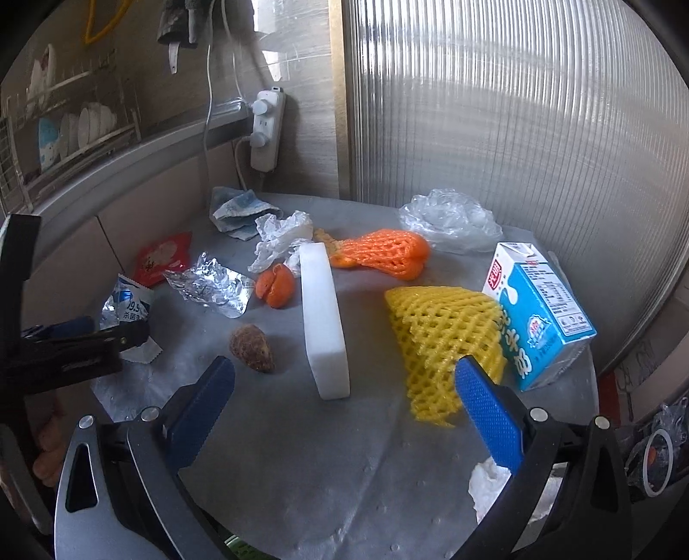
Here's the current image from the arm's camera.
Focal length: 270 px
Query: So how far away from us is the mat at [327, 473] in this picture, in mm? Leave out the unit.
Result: 130
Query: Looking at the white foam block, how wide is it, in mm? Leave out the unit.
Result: 20
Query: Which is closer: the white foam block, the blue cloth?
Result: white foam block
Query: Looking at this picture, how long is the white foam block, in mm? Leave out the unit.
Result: 112
